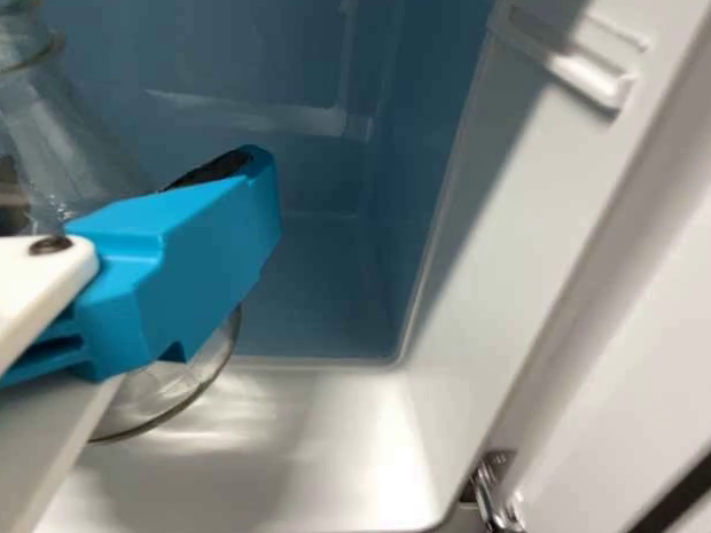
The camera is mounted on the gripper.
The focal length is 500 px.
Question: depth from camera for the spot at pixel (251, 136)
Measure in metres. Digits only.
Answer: 0.301

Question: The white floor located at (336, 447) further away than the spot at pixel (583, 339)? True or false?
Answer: True.

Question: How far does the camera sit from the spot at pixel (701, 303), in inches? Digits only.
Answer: 4.0

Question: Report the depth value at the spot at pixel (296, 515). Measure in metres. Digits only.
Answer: 0.184

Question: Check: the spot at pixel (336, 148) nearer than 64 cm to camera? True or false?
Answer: True.

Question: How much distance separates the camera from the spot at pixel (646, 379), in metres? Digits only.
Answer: 0.114

